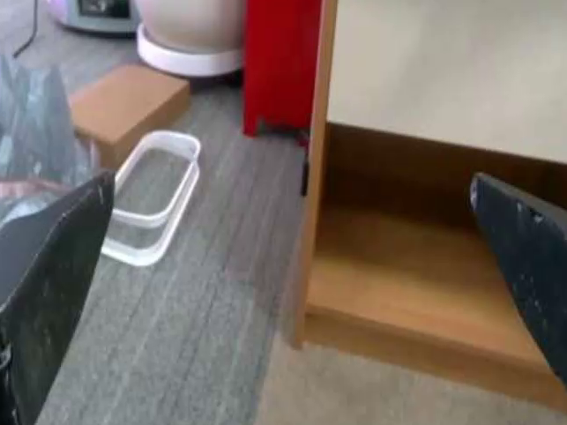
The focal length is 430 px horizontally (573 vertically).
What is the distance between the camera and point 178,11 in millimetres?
1030

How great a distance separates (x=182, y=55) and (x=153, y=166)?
0.952 feet

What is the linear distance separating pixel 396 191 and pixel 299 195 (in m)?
0.193

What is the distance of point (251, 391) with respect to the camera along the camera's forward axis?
587 mm

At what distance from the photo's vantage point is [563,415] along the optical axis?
0.596 m

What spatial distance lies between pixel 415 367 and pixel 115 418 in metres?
0.399

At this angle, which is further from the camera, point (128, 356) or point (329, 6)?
point (128, 356)

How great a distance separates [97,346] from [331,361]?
32.7 cm

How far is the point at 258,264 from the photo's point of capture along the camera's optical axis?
746mm

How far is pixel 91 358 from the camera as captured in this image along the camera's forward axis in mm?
584

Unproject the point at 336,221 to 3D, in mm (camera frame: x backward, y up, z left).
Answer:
(-723, -10, -85)

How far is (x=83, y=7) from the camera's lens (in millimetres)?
1338

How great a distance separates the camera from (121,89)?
103.3 centimetres

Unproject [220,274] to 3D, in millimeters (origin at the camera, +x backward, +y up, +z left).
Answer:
(-723, -77, 107)

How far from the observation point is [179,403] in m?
0.563

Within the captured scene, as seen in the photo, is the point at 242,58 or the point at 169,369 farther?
the point at 242,58

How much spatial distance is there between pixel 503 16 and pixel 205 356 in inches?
18.65

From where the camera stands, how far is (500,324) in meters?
0.604

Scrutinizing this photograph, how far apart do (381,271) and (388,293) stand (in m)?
0.036

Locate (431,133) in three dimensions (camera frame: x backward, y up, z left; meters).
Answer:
(-0.462, 0.063, -0.154)

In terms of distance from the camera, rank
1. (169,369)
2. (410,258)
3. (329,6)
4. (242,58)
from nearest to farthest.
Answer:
(329,6), (169,369), (410,258), (242,58)

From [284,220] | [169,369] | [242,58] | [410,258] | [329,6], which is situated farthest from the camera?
[242,58]

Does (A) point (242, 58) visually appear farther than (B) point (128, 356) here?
Yes
